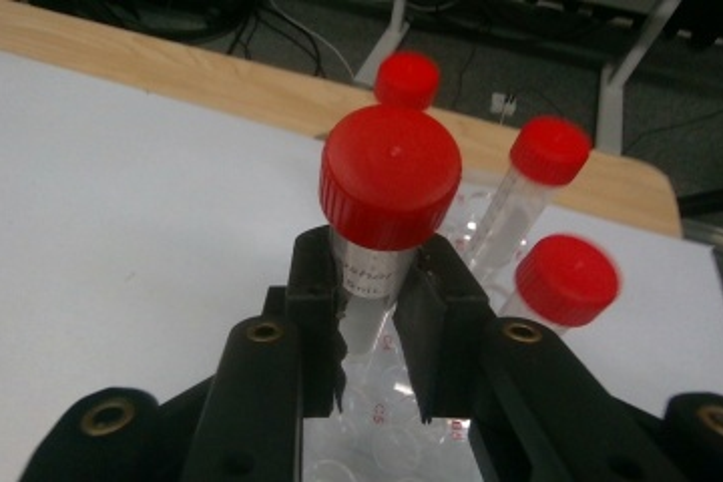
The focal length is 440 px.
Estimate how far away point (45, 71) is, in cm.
34.5
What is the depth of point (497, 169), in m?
0.332
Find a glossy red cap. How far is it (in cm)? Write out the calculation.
Pixel: (551, 147)
Edges: (521, 134), (580, 168)
Size in the image = sqrt((580 - 521)^2 + (168 - 134)^2) = 68 px
Real size: about 2.0 cm
Distance = focal length * real size / size in the image = 440 * 2.0 / 68 = 12.9 cm
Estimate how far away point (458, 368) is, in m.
0.076
